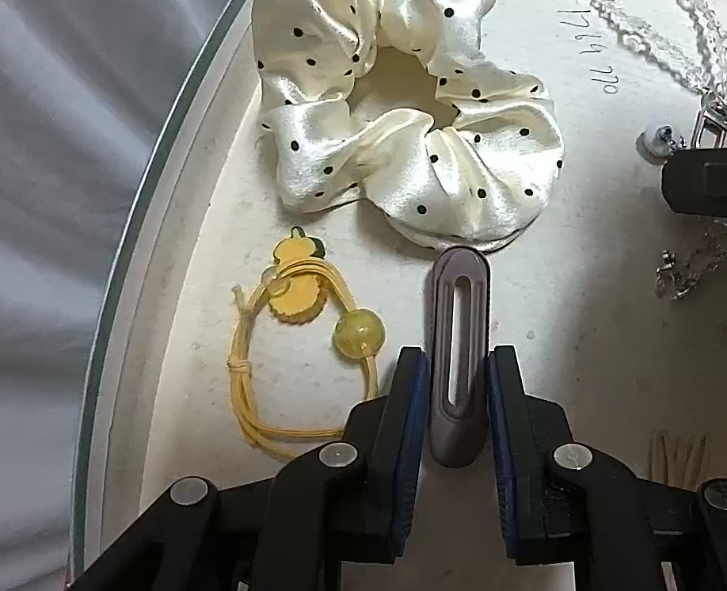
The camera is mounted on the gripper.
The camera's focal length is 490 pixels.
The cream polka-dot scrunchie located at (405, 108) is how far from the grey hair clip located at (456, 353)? 70 mm
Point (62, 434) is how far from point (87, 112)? 362 mm
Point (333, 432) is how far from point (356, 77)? 99 mm
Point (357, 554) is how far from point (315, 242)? 89 mm
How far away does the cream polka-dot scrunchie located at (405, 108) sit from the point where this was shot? 132 mm
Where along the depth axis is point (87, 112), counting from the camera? 322 mm
